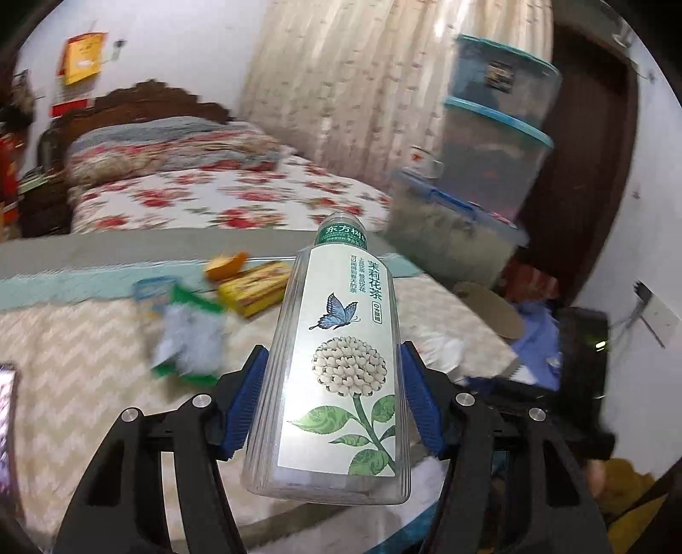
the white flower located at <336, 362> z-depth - 99 mm
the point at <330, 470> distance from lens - 71 mm
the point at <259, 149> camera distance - 1426 mm
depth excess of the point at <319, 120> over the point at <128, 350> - 1355 mm
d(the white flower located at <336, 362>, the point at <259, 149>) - 1663 mm
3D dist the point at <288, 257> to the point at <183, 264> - 190 mm
